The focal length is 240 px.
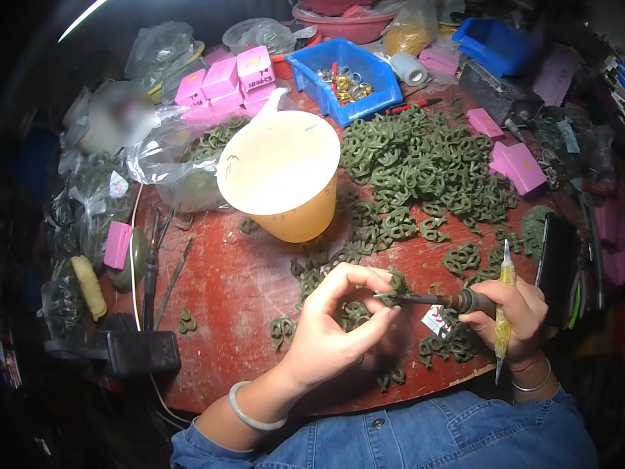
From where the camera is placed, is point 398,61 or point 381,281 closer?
point 381,281

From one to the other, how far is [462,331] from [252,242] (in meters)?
0.289

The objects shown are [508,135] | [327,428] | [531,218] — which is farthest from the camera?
[508,135]

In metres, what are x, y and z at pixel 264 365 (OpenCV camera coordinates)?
(-0.065, 0.160, 0.264)

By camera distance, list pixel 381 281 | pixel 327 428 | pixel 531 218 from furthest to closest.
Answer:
pixel 531 218 → pixel 327 428 → pixel 381 281

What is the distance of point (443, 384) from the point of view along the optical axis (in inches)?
8.78

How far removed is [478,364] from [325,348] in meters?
0.219

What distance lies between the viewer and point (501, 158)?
275 millimetres

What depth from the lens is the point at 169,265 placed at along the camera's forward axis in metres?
0.324

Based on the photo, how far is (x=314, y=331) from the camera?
0.188 m

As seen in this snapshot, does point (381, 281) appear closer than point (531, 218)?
Yes

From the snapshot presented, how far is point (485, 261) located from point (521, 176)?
150 mm

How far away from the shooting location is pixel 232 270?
1.012 ft

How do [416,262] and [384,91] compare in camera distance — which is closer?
[416,262]

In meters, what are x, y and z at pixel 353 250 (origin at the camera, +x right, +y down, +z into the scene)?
(0.050, 0.019, 0.290)

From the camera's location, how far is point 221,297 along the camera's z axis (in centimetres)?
29.8

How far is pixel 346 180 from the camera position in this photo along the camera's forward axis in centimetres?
32.7

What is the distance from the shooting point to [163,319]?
29.9 centimetres

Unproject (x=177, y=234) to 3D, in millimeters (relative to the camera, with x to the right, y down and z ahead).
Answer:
(-216, -2, 339)

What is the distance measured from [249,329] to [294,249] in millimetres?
118

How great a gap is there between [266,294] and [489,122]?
0.467 metres

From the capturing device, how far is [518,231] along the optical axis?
0.859ft

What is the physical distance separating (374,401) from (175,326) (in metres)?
0.291
